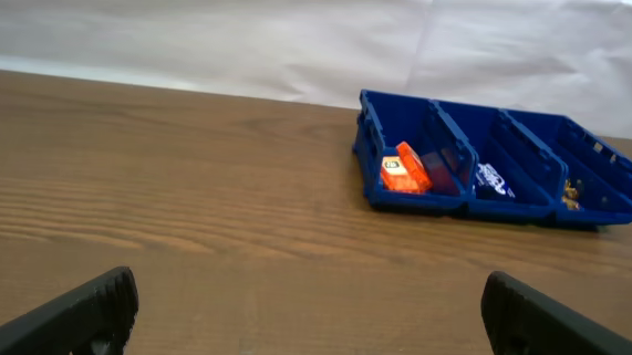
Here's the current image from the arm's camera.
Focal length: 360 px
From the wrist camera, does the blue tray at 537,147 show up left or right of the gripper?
Right
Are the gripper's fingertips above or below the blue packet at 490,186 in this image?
Below
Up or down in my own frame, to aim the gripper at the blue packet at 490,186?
Down
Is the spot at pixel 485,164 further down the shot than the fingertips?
Nope
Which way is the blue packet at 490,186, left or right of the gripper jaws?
Right
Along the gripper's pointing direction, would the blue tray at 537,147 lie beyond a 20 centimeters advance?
Yep
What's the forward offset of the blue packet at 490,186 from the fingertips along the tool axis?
Roughly 289 millimeters
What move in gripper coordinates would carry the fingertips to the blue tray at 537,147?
Right 246 millimeters, down 93 millimeters and forward 313 millimeters
